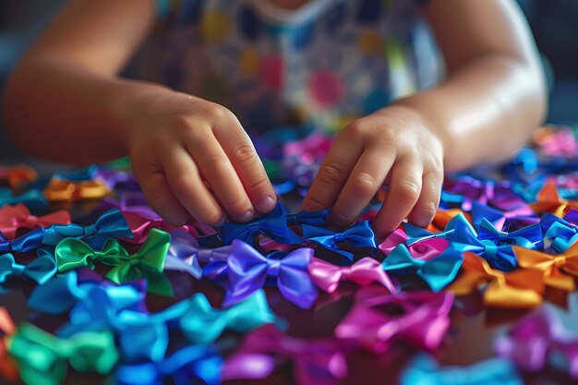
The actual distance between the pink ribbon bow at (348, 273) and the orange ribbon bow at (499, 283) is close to 7.1 cm.
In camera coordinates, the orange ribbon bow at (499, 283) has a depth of 45.0 cm.
